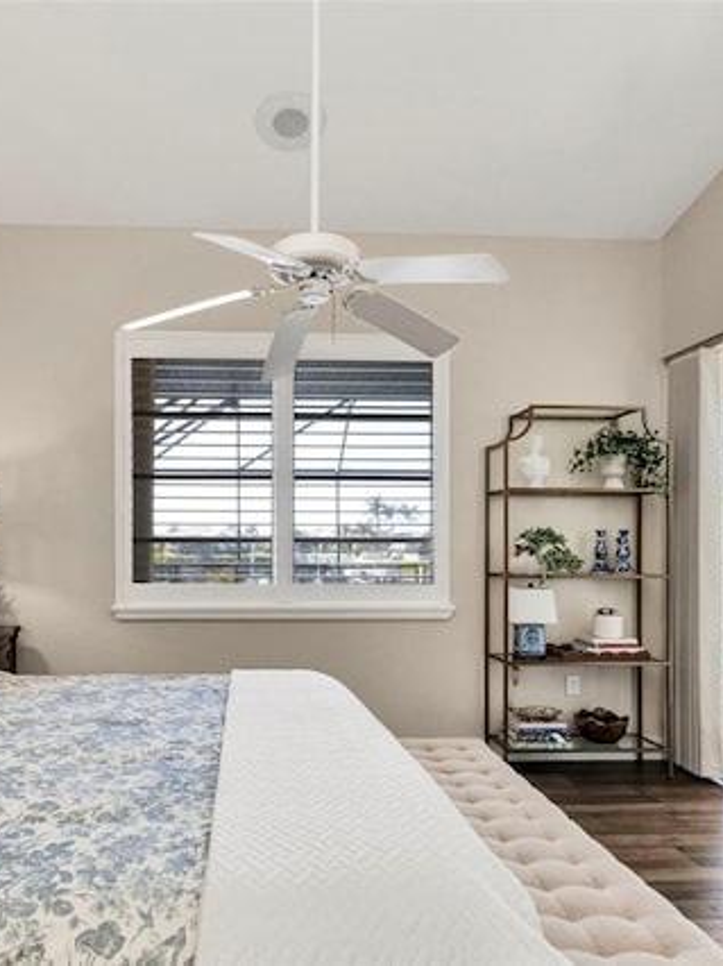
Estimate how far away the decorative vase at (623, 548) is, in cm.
395.3
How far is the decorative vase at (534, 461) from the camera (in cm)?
386.7
